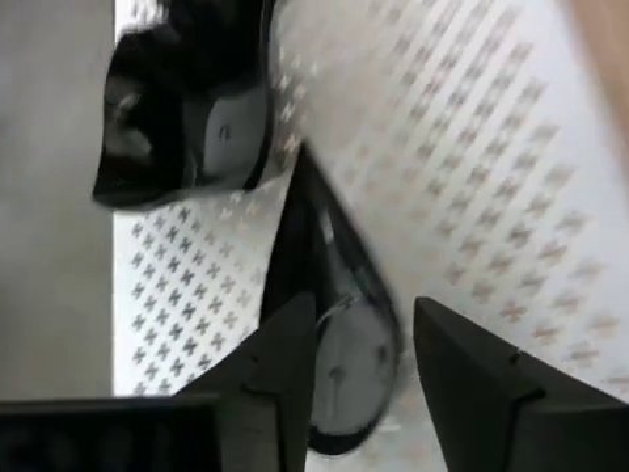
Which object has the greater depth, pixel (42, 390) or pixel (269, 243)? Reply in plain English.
Pixel (42, 390) is further away.
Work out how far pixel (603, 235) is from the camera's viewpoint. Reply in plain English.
That's 5.0 inches.
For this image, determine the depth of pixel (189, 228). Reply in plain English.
Maybe 8.2 inches.
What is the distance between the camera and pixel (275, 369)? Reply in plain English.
Roughly 2.7 inches from the viewpoint.
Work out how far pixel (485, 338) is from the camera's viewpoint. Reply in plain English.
About 3.1 inches from the camera.
